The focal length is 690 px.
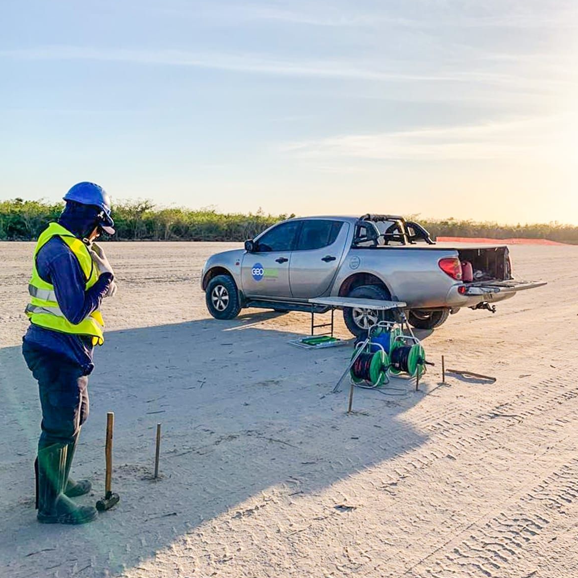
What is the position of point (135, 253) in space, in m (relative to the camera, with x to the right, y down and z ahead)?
(-6.79, -1.59, 30.71)

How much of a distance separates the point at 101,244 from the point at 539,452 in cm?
3128

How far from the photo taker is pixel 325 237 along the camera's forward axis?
11307mm

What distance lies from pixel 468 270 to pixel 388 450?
518 cm

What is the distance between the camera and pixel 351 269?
1083 centimetres

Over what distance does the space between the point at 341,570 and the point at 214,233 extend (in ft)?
151

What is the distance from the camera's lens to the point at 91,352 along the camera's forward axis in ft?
13.7

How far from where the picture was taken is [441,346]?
10366mm

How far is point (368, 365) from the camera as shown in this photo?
7.44 metres

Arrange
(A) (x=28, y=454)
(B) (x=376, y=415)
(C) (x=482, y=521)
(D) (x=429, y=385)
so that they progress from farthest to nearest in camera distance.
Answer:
(D) (x=429, y=385)
(B) (x=376, y=415)
(A) (x=28, y=454)
(C) (x=482, y=521)

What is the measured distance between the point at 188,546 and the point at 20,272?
1733 cm

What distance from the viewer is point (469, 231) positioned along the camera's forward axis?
6331 centimetres

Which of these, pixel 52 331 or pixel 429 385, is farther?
pixel 429 385

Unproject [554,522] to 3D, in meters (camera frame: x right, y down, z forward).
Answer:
(1.66, 1.46, 4.35)

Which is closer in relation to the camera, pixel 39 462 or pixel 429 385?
pixel 39 462

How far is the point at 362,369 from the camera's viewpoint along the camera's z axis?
7471 mm

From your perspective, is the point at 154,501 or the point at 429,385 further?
the point at 429,385

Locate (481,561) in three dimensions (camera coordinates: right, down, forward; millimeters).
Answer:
(1065, 1505, 3845)

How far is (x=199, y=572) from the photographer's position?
3645mm

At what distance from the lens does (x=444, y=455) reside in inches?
217

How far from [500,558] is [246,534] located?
144 centimetres

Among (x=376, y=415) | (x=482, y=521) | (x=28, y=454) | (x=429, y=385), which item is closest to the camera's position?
(x=482, y=521)

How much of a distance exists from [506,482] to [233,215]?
49124 millimetres
